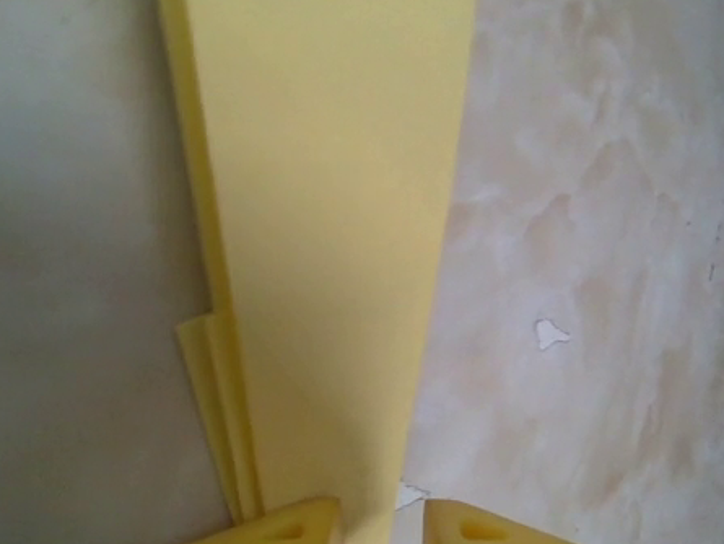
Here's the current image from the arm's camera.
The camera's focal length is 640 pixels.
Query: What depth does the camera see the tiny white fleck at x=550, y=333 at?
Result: ~0.141 metres
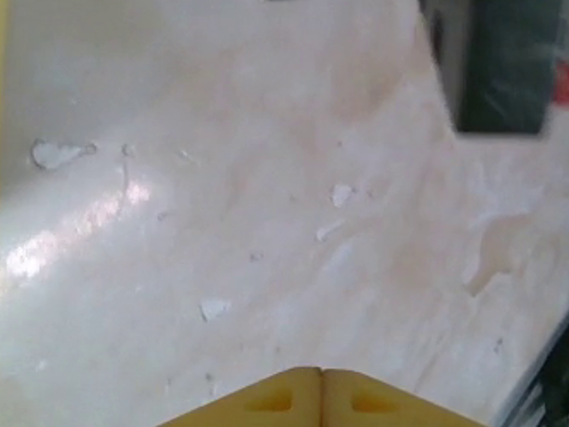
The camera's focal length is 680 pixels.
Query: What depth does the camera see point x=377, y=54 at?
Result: ~0.182 metres
